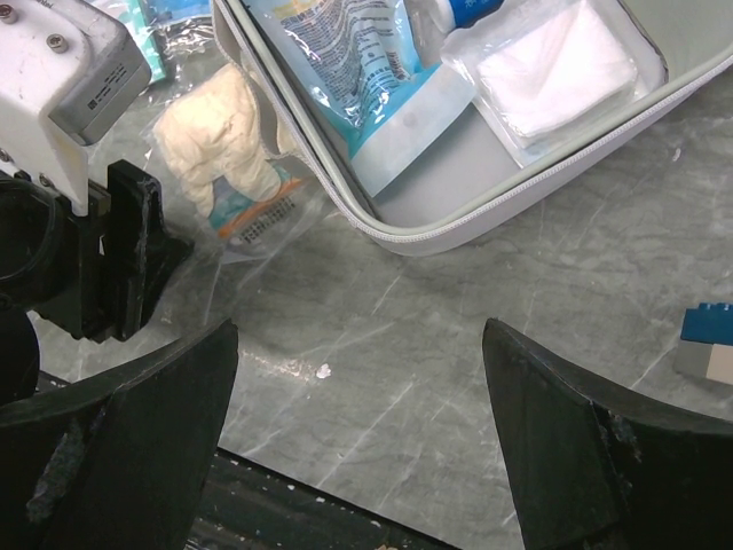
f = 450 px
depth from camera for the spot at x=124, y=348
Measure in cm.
~31.2 centimeters
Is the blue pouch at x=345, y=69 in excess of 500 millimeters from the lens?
no
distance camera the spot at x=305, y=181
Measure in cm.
~30.3 centimeters
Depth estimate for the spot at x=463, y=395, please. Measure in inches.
~11.2 inches
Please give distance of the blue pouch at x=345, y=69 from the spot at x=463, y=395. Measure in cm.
~21.7 centimeters
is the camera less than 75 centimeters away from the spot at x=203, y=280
yes
